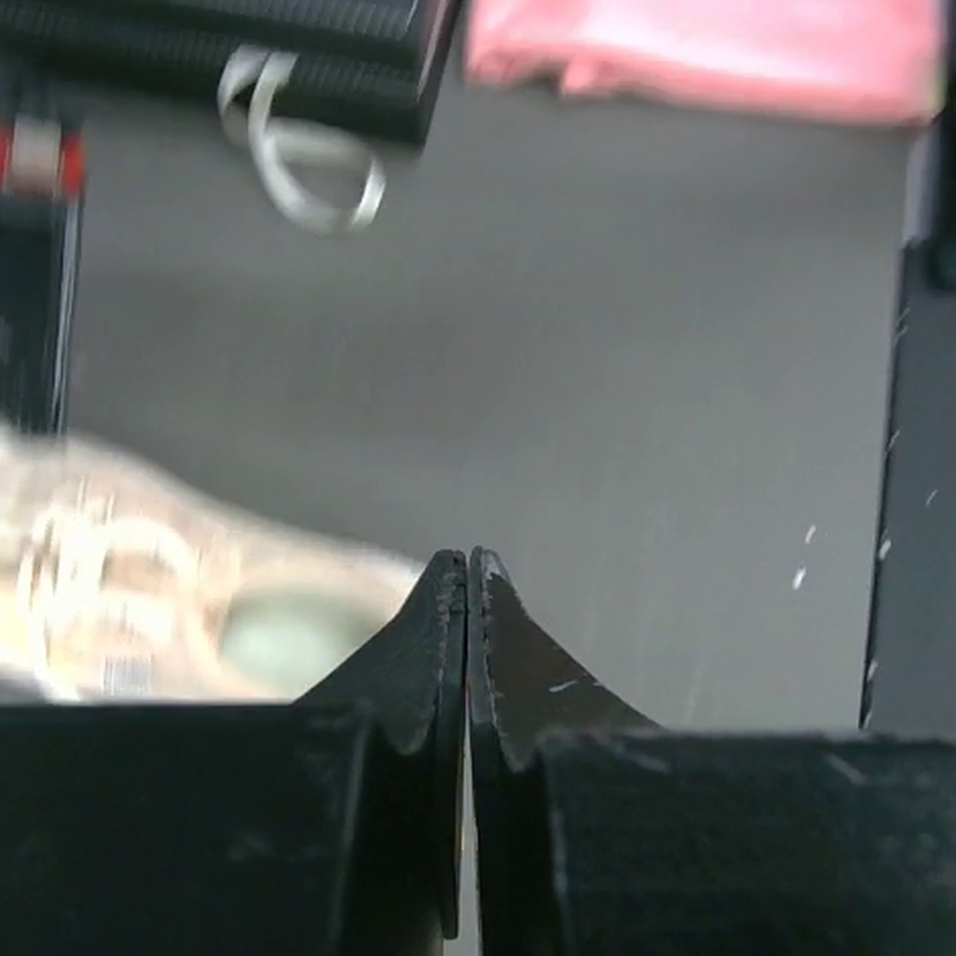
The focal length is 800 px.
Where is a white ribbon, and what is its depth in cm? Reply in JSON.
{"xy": [277, 143], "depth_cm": 38.8}
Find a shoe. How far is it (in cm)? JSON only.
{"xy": [55, 564], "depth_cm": 30.0}
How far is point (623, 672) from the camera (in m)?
0.344
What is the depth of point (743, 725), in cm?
34.0
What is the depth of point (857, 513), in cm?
35.8
